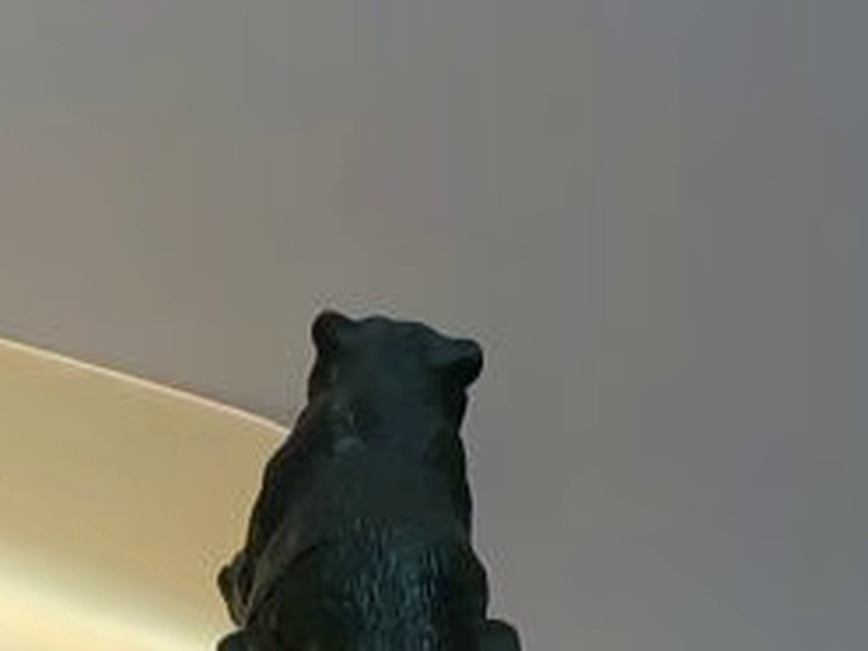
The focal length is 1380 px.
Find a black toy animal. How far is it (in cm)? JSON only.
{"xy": [351, 586], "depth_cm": 14.7}
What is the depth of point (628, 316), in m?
0.334
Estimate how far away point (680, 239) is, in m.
0.320
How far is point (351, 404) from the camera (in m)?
0.169
